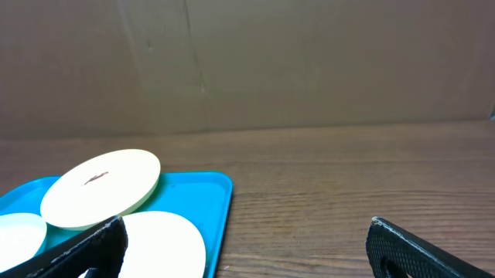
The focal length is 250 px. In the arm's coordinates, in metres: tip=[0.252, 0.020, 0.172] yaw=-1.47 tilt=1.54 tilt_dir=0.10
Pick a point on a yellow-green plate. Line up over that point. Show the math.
Yellow-green plate: pixel (101, 188)
Going straight down, the gripper lands: below the image
Offset right in the image ~ -0.275 m
Offset up in the image ~ 0.288 m
Image right, in the arm's axes = (cos(yaw), sin(yaw)) = (cos(-1.47), sin(-1.47)) = (0.101, -0.995)
Image up, in the arm's axes = (-sin(yaw), cos(yaw)) = (0.995, 0.101)
Move = offset right * image right + offset up * image up = -0.275 * (0.101, -0.995) + 0.288 * (0.995, 0.101) = (0.259, 0.303) m
Goal = tip + move = (0.252, 0.020) + (0.259, 0.303) = (0.511, 0.323) m
Distance to move = sqrt(0.259**2 + 0.303**2) = 0.399 m
Lined up already (within 0.02 m)? 0.399 >= 0.02, so no
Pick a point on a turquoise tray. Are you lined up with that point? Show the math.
Turquoise tray: pixel (213, 192)
Going straight down, the gripper lands: below the image
Offset right in the image ~ -0.071 m
Offset up in the image ~ 0.257 m
Image right, in the arm's axes = (cos(yaw), sin(yaw)) = (cos(-1.47), sin(-1.47)) = (0.101, -0.995)
Image up, in the arm's axes = (-sin(yaw), cos(yaw)) = (0.995, 0.101)
Move = offset right * image right + offset up * image up = -0.071 * (0.101, -0.995) + 0.257 * (0.995, 0.101) = (0.249, 0.097) m
Goal = tip + move = (0.252, 0.020) + (0.249, 0.097) = (0.501, 0.117) m
Distance to move = sqrt(0.249**2 + 0.097**2) = 0.267 m
Lined up (within 0.02 m)? 0.267 >= 0.02, so no
